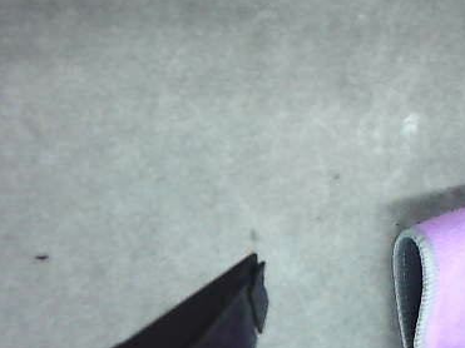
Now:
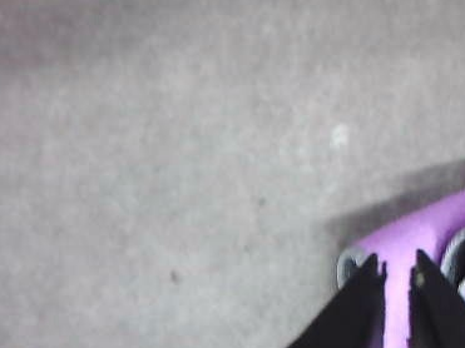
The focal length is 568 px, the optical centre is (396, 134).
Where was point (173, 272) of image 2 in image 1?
[253, 231]
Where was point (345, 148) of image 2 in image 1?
[414, 135]
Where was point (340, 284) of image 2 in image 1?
[394, 263]
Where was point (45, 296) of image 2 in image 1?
[142, 238]
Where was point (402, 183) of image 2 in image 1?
[459, 175]
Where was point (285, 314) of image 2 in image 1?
[343, 285]
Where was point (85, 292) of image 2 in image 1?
[176, 239]
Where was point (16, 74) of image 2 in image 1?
[146, 30]
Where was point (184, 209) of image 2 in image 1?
[270, 174]
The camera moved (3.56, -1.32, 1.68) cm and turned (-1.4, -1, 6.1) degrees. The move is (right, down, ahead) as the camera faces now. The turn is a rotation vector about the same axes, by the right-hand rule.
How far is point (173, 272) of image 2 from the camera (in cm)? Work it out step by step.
Match in image 1: (253, 231)
Lens distortion: small
Corrected for the turn = (253, 231) rotated by (1.4, 1, -6.1) degrees = (274, 230)
Shift in x = 274 - 173 = 101 px
Pixels from centre = 274 - 396 = -122 px
Depth = (focal length · move right - pixels from centre · move ahead) / shift = (568 · 3.56 - (-122) · 1.68) / 101 = (2022.08 - (-204.96)) / 101 = 2227.04 / 101 = 22.0 cm
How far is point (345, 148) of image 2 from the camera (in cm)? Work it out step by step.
Match in image 1: (414, 135)
Lens distortion: small
Corrected for the turn = (414, 135) rotated by (1.4, 1, -6.1) degrees = (423, 119)
Shift in x = 423 - 345 = 78 px
Pixels from centre = 423 - 396 = 27 px
Depth = (focal length · move right - pixels from centre · move ahead) / shift = (568 · 3.56 - 27 · 1.68) / 78 = (2022.08 - 45.36) / 78 = 1976.72 / 78 = 25.3 cm
